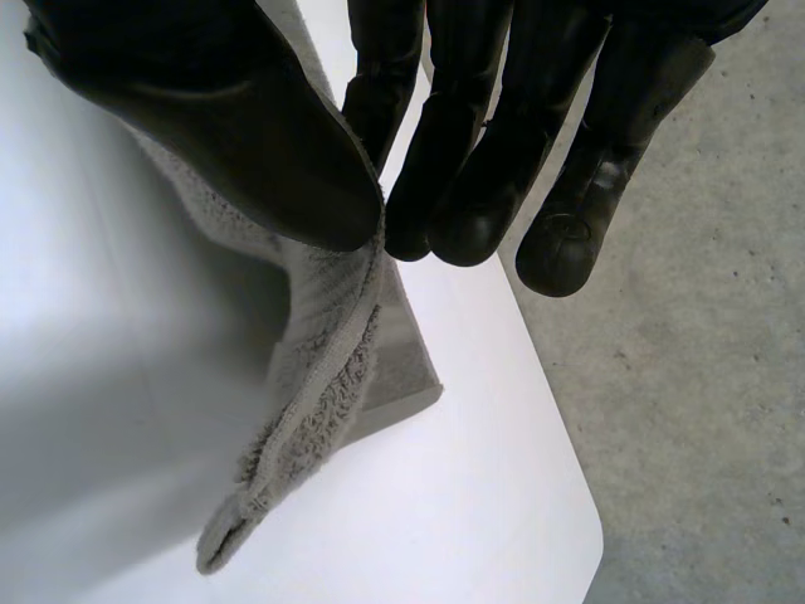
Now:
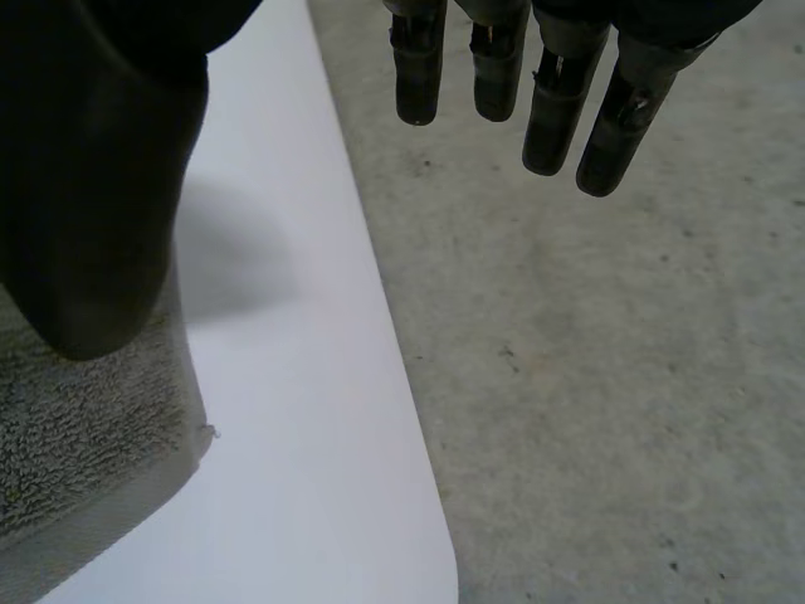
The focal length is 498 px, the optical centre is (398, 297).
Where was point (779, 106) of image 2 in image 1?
out of view
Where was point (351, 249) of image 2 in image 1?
[495, 291]
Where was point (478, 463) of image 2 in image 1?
[608, 441]
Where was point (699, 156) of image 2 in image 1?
[752, 194]
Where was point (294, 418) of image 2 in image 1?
[468, 402]
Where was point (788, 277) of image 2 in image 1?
out of view
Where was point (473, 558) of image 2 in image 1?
[613, 516]
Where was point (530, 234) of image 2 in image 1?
[626, 266]
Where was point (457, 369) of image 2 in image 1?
[583, 370]
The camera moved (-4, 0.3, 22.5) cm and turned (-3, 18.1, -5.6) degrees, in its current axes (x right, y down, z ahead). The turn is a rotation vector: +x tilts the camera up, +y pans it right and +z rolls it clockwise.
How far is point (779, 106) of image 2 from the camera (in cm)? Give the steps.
In image 1: out of view, so can't triangulate
Depth by eye ≈ 40.0 cm
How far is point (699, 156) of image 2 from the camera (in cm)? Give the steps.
In image 1: (752, 194)
Lens distortion: small
Without the rotation = (752, 194) rotated by (3, -18.1, 5.6) degrees = (563, 207)
Disparity in x = 563 - 699 = -136 px
Pixels from centre = 563 - 398 = 165 px
Depth = (focal length · move right - pixels from centre · move ahead) / disparity = (498 · (-4) - 165 · 22.5) / (-136) = (-1992 - 3712.5) / (-136) = -5704.5 / (-136) = 41.9 cm
